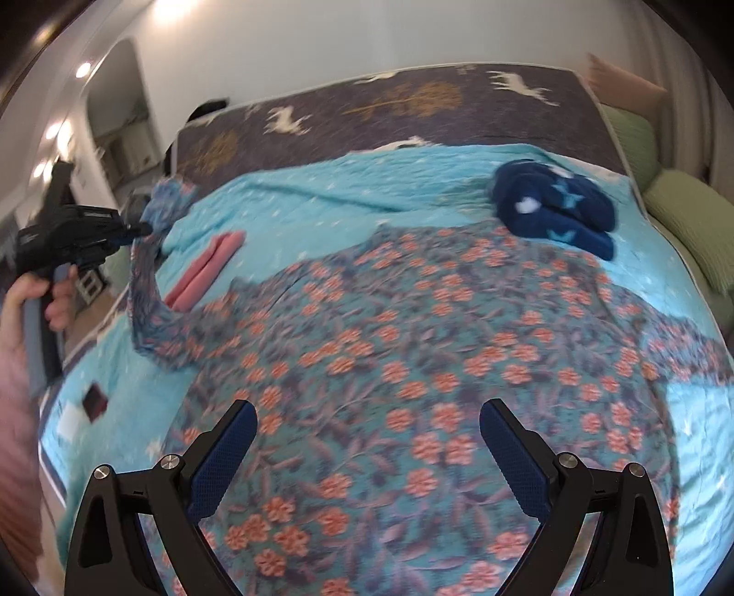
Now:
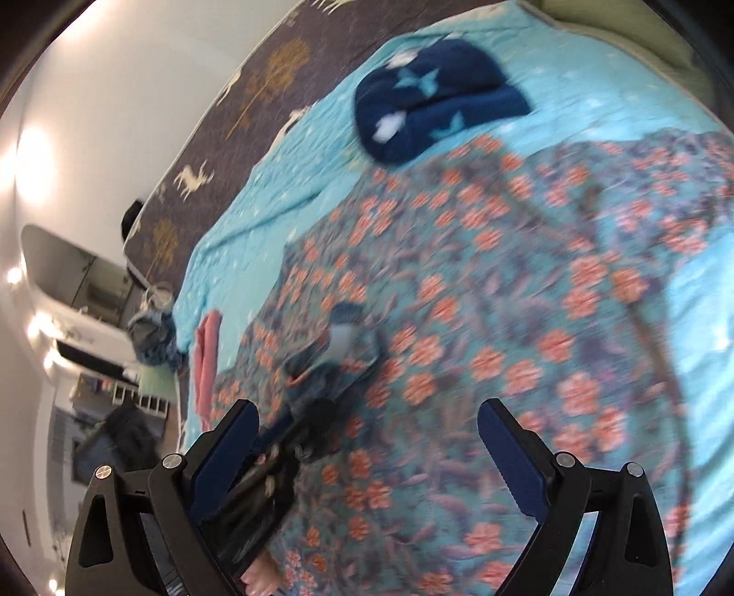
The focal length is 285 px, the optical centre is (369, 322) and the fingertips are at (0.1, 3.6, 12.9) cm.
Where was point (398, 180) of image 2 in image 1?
[515, 243]
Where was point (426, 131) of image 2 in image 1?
[547, 227]
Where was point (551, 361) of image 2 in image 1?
[607, 390]
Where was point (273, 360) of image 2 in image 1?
[333, 299]
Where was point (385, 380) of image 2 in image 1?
[487, 358]
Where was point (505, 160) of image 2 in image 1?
[600, 275]
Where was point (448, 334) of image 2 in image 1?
[543, 349]
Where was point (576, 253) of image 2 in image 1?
[626, 344]
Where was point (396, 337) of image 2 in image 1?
[498, 335]
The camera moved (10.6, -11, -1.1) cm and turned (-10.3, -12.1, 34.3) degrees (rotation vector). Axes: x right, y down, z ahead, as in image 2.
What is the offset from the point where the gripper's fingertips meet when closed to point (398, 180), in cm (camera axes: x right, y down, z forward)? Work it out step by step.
Match in image 1: (515, 243)
Lens distortion: too large to triangulate
Depth ≈ 25.4 cm
Right of the camera ≈ 2.9 cm
Down from the camera ≈ -14.0 cm
Offset = (right, down, depth) − fingertips = (2.9, -14.0, 25.4) − (0.1, 3.6, 12.9) = (2.8, -17.6, 12.5) cm
Would the fingertips close on that exact spot? no
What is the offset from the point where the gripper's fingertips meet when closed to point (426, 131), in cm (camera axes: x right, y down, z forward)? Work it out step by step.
Match in image 1: (547, 227)
Lens distortion: too large to triangulate
Depth ≈ 23.7 cm
Right of the camera ≈ 5.9 cm
Down from the camera ≈ -19.4 cm
Offset = (right, down, depth) − fingertips = (5.9, -19.4, 23.7) − (0.1, 3.6, 12.9) = (5.8, -23.0, 10.8) cm
Would the fingertips close on that exact spot? no
